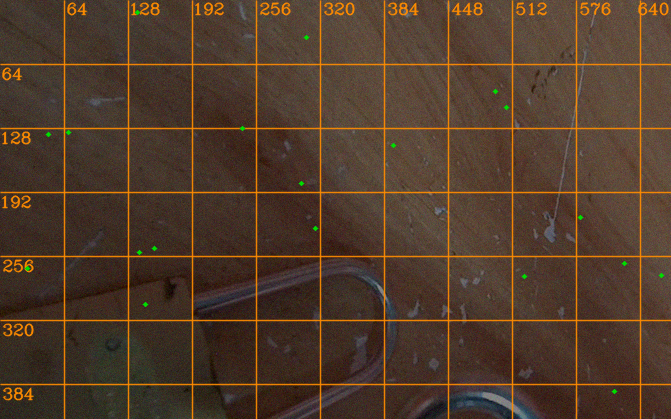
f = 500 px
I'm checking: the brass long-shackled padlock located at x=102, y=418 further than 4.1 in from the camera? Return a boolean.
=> True
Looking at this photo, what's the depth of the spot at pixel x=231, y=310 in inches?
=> 6.7 in.
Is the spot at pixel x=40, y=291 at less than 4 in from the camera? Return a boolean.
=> False
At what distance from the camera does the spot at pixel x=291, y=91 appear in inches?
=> 7.6 in.
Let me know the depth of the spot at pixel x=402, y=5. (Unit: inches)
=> 9.0 in.
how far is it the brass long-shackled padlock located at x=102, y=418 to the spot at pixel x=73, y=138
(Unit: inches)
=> 2.7 in.
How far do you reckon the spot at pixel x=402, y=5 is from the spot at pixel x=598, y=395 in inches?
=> 9.1 in.
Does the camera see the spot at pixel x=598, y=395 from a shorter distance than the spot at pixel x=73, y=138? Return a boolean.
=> False
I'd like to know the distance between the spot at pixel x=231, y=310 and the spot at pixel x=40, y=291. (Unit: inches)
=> 1.9 in.
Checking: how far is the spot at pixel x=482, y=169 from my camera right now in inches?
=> 9.5 in.
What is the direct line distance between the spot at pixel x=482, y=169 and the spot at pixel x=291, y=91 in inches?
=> 3.9 in.
